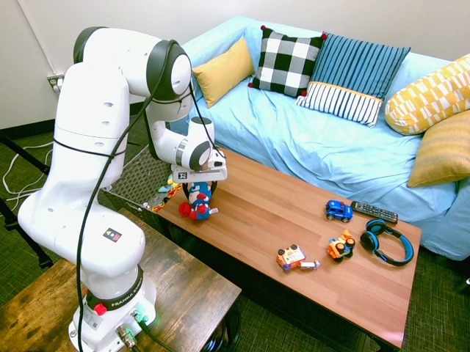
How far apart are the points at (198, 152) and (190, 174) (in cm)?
19.5
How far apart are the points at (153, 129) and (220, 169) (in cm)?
32.5
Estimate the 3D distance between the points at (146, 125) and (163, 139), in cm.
8.6
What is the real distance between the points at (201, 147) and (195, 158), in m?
0.042
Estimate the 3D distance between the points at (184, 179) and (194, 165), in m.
0.192
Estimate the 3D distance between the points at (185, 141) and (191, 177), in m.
0.213
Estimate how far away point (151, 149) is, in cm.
89.8
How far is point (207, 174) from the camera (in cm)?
106.9
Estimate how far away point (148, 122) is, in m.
0.790
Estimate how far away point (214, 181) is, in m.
1.108
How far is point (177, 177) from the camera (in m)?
1.047
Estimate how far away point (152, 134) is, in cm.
84.1
